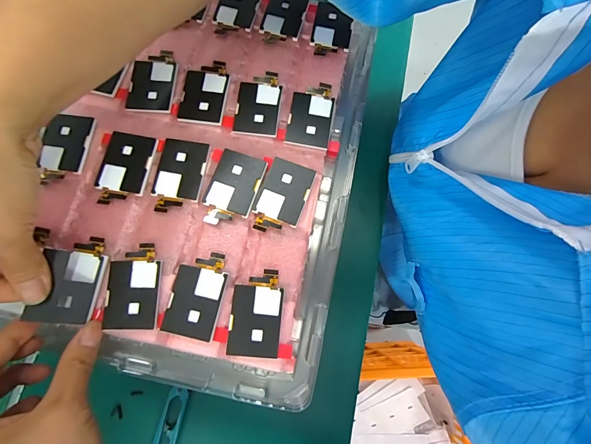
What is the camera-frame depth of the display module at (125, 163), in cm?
23.1
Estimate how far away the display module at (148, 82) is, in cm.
25.1
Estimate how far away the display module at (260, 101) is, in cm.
25.0
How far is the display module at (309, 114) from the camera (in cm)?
24.9
